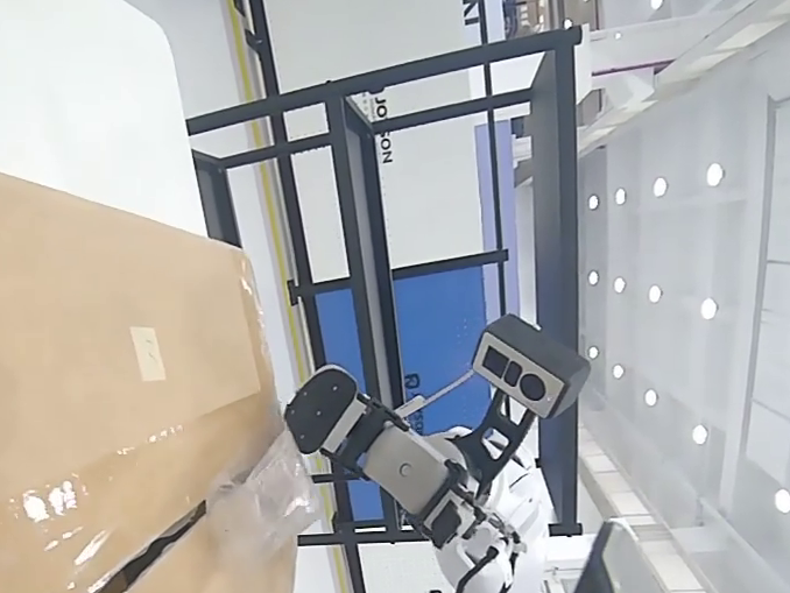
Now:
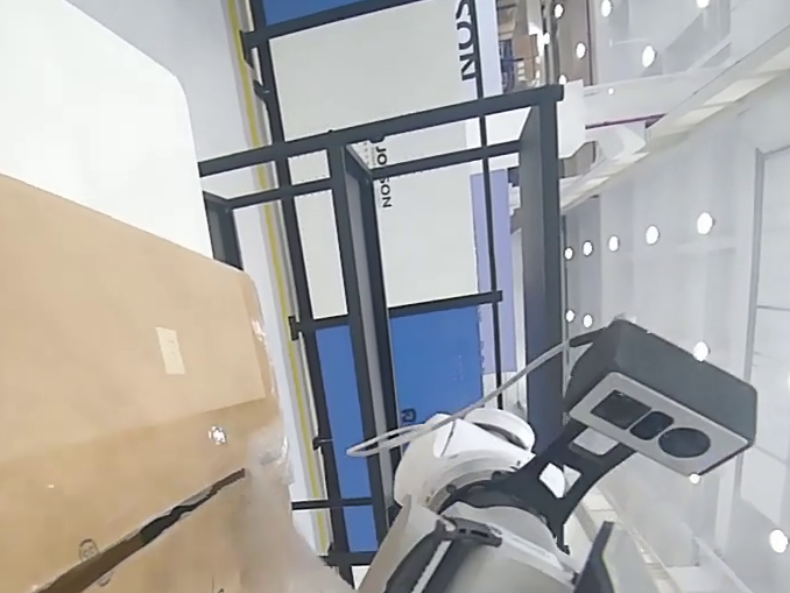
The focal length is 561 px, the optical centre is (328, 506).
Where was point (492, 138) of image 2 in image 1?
[497, 86]
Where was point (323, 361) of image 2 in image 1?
[323, 327]
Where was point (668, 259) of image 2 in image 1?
[676, 212]
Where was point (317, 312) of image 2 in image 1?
[317, 276]
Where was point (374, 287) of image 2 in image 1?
[377, 247]
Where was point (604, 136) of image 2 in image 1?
[611, 84]
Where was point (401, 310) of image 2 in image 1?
[404, 271]
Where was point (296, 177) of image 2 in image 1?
[292, 133]
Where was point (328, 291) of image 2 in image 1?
[328, 253]
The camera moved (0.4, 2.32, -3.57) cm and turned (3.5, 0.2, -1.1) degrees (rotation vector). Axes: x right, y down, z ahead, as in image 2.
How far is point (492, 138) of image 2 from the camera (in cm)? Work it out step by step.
Same point in image 1: (497, 86)
Lens distortion: too large to triangulate
Depth ~ 270.9 cm
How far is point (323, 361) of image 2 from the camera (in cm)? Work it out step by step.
Same point in image 1: (323, 327)
Lens distortion: small
Without the rotation = (323, 327) rotated by (-3.5, -0.2, 1.1) degrees = (324, 364)
Shift in y = 364 - 361 = 3 px, too small to triangulate
Depth ~ 318.2 cm
